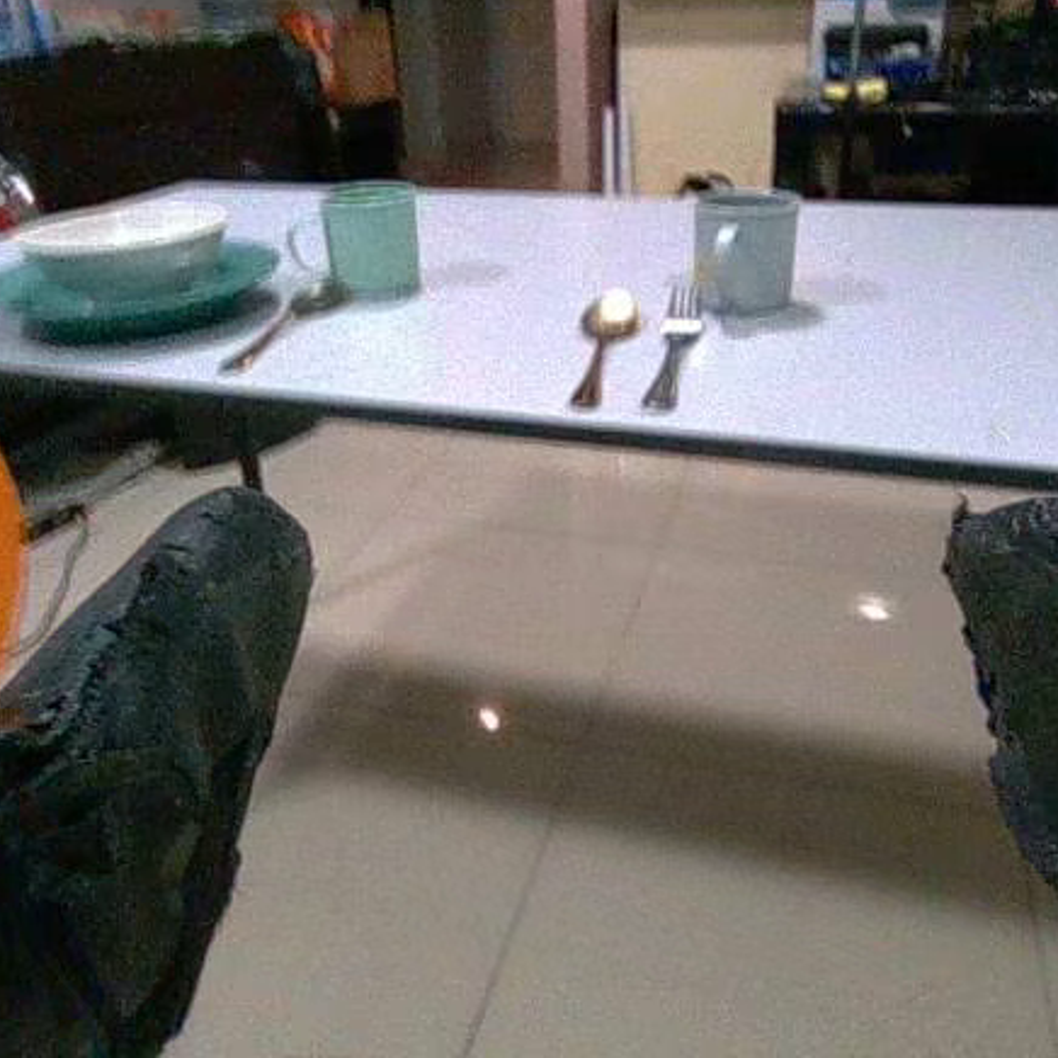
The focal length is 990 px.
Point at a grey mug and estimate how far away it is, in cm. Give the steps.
Location: (751, 251)
Edge pixels: (694, 251), (793, 257)
Apparent size = sqrt((793 - 694)^2 + (257 - 251)^2) = 99 px
Physical size ≈ 7.1 cm
Depth = focal length * physical size / apparent size = 990 * 7.1 / 99 = 71.0 cm
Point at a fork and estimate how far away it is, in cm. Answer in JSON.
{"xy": [673, 340], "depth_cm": 67.1}
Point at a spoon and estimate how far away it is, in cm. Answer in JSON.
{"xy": [610, 331], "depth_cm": 68.2}
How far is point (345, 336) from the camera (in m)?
0.72
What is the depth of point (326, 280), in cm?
80.8
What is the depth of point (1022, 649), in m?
0.09
